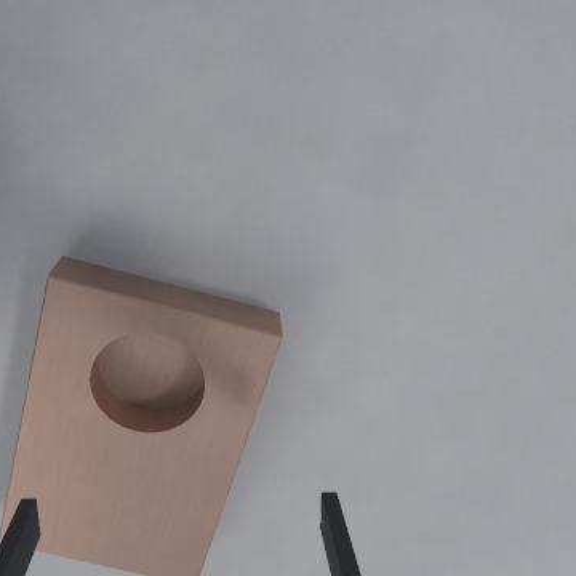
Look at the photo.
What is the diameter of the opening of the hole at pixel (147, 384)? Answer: roughly 3 centimetres
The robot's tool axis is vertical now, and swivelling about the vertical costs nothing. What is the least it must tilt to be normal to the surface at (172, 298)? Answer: roughly 90 deg
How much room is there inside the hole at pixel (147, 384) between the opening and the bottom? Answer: roughly 1 centimetre
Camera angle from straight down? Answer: roughly 23 deg
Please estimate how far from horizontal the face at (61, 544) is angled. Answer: roughly 0 deg
